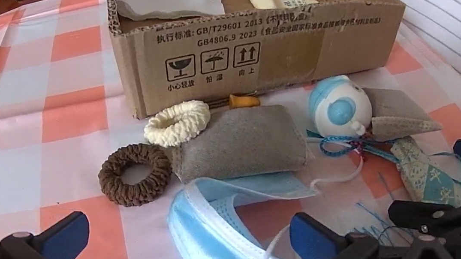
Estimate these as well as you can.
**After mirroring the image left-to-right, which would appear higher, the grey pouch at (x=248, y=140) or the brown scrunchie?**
the grey pouch

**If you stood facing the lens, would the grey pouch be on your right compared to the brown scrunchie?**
no

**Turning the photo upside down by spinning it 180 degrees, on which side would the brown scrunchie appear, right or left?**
right

